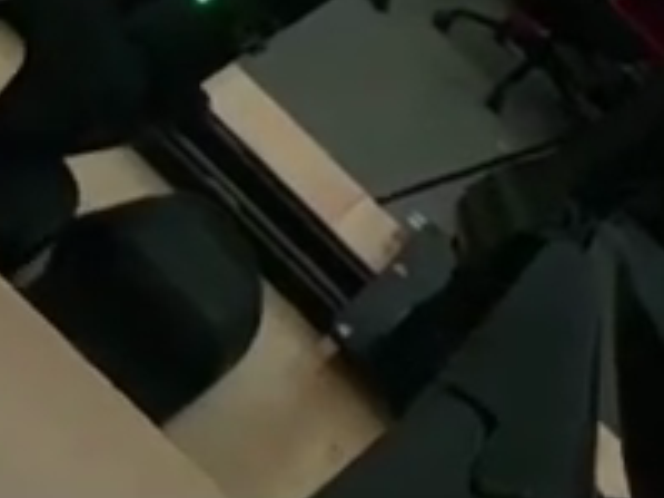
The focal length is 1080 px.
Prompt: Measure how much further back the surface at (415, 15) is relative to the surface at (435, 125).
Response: The additional distance from the camera to the surface at (415, 15), beyond the surface at (435, 125), is 1.7 ft.

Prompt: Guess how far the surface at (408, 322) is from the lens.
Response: The camera's distance to the surface at (408, 322) comes out to 2.3 ft.

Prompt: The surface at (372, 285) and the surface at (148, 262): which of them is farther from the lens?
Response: Of the surface at (372, 285) and the surface at (148, 262), the more remote from the camera is the surface at (372, 285).

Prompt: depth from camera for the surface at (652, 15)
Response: The surface at (652, 15) has a depth from the camera of 12.7 ft.

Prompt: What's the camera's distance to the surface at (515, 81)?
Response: The depth of the surface at (515, 81) is 12.8 ft.

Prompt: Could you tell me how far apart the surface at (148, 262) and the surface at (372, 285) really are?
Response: The surface at (148, 262) and the surface at (372, 285) sit about 0.7 ft from each other.

